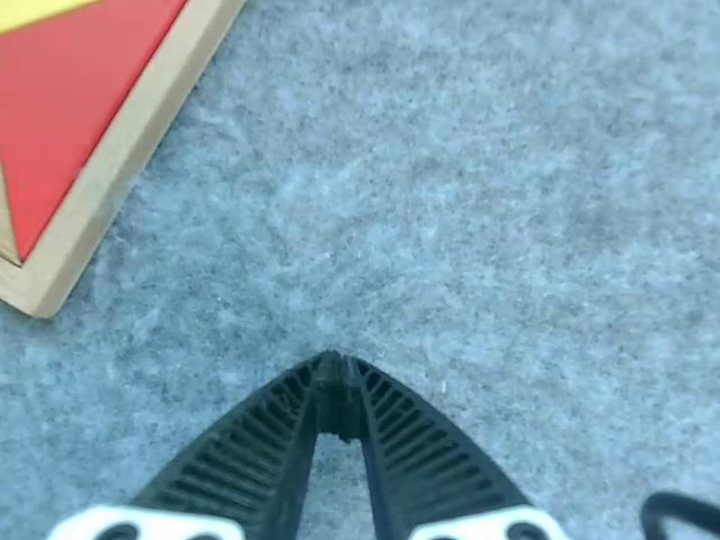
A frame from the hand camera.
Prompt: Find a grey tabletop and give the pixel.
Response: (485, 190)

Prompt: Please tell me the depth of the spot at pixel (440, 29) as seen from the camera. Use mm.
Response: 149

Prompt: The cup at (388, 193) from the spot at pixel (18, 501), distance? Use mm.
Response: Not visible

